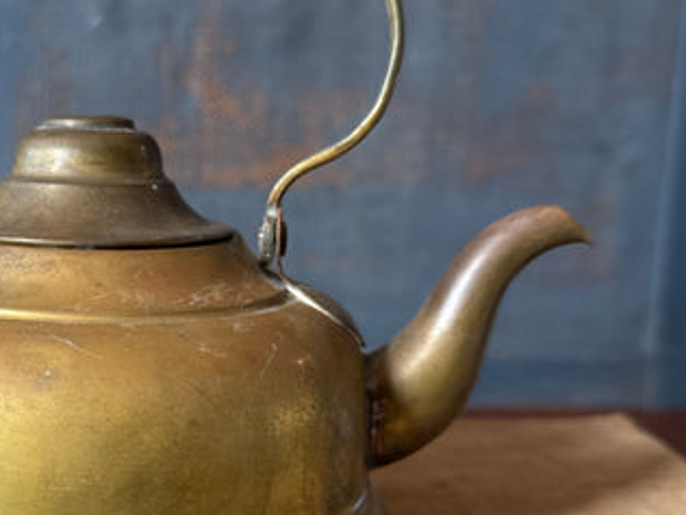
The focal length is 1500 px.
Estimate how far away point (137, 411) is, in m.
0.290
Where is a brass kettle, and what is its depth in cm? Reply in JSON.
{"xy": [105, 377], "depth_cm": 29.1}
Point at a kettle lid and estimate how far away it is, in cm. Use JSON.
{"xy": [87, 192], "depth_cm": 32.4}
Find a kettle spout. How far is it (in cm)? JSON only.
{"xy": [452, 333], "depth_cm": 34.8}
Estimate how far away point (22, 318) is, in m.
0.302
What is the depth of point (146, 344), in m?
0.296
